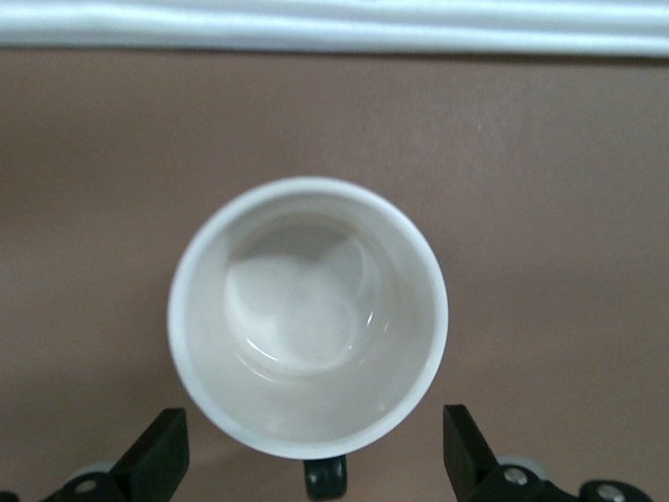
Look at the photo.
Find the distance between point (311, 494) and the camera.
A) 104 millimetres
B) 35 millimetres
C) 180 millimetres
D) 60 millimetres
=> C)
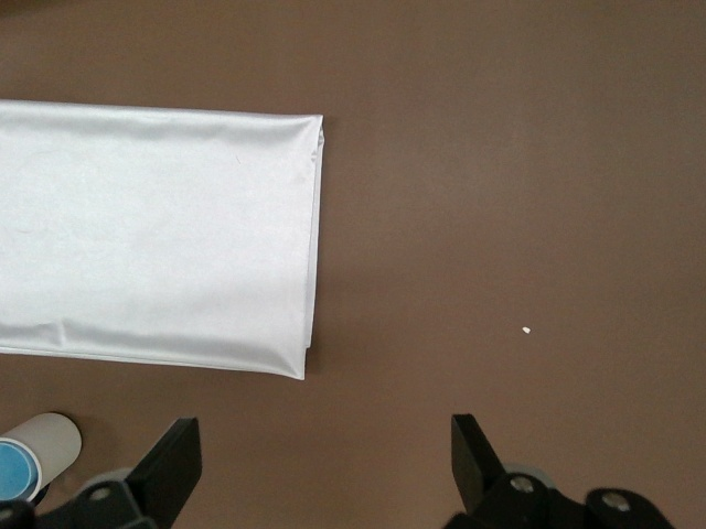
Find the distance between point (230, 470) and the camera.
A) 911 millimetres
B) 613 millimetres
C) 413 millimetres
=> B)
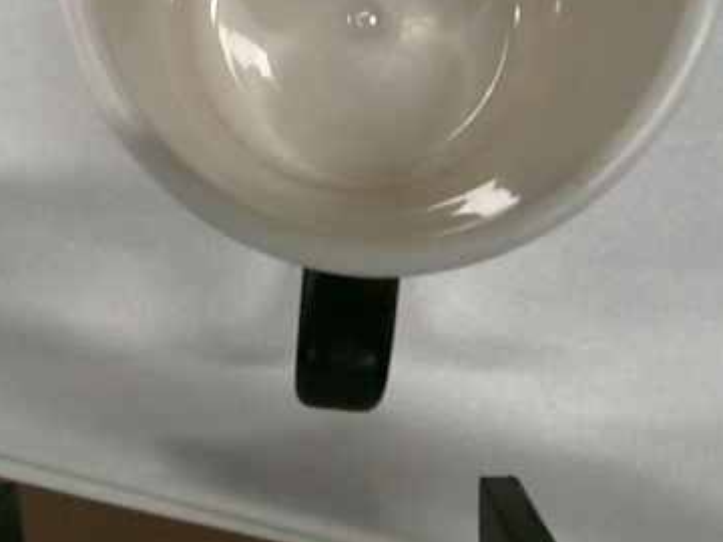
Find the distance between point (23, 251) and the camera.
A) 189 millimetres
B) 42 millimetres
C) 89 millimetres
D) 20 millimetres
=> A)
